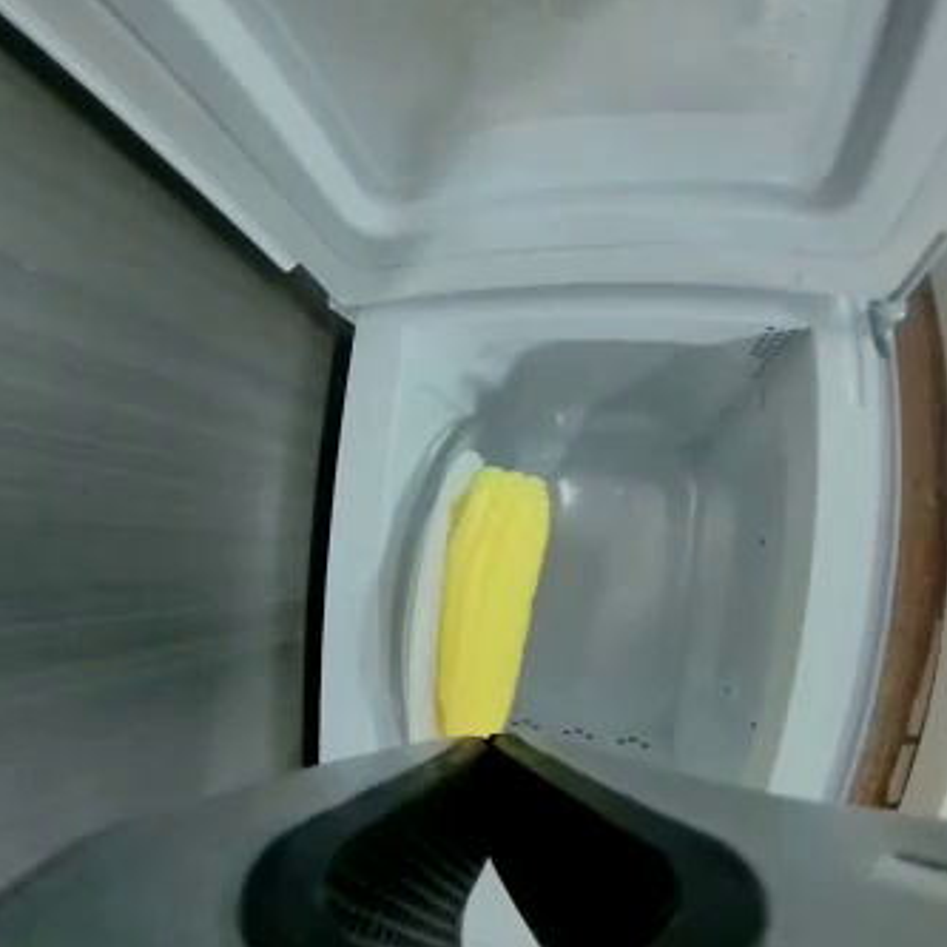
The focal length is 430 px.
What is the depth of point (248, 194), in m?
0.111
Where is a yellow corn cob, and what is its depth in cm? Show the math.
Location: (493, 592)
Edges: (441, 598), (531, 611)
Size in the image = √((531 − 441)² + (611 − 598)²) = 91 px
Real size ≈ 4.8 cm
Distance from the camera = focal length × real size / size in the image = 430 × 4.8 / 91 = 22.7 cm
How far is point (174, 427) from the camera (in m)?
0.126
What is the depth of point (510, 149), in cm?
10.1
